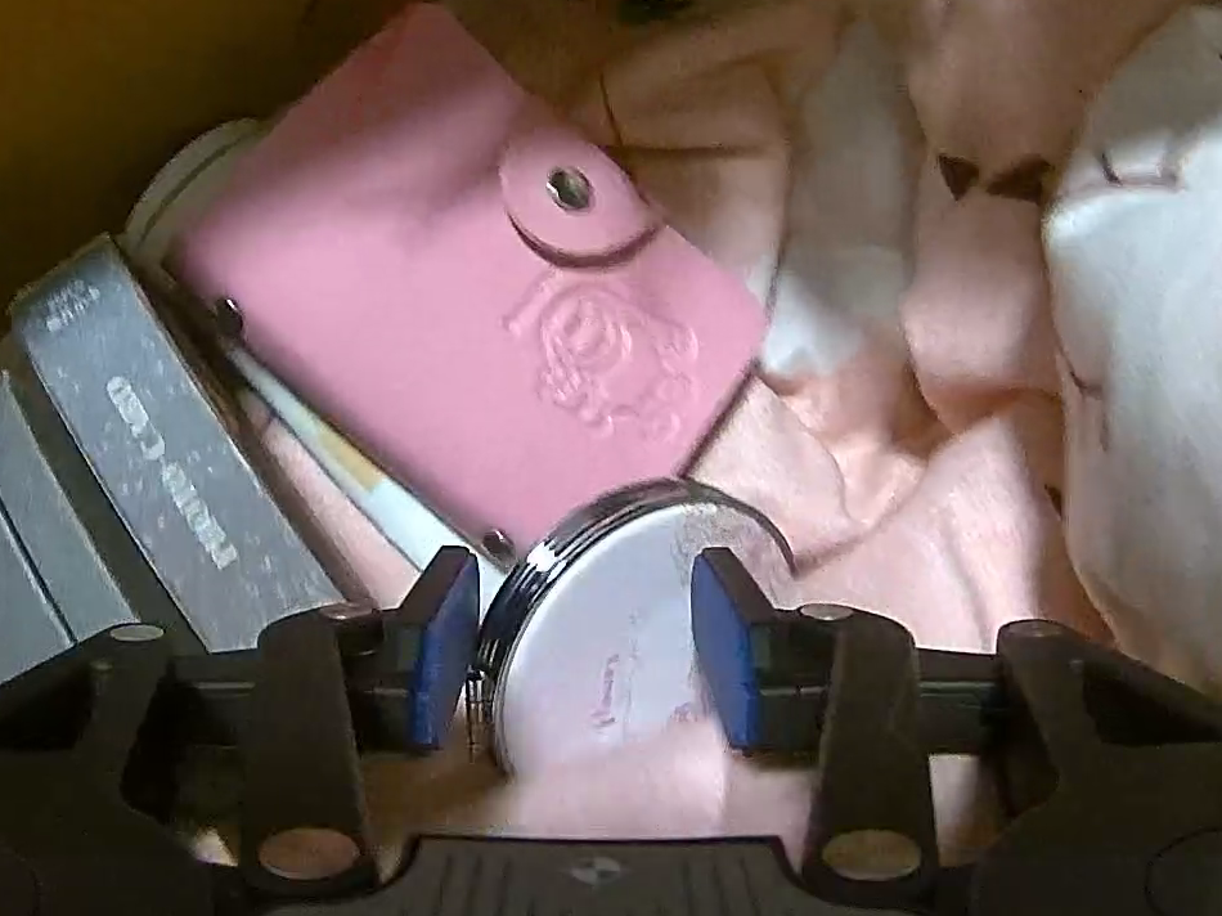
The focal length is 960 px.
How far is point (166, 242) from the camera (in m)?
0.192
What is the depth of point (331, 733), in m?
0.076
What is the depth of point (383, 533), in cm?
18.8
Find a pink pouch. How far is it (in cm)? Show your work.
Pixel: (419, 250)
Endpoints: (349, 436), (603, 152)
Size in pixels = √((603 - 349)² + (436 - 152)²) = 381 px
Physical size ≈ 7.9 cm
Depth = focal length · physical size / size in pixels = 960 · 7.9 / 381 = 19.9 cm
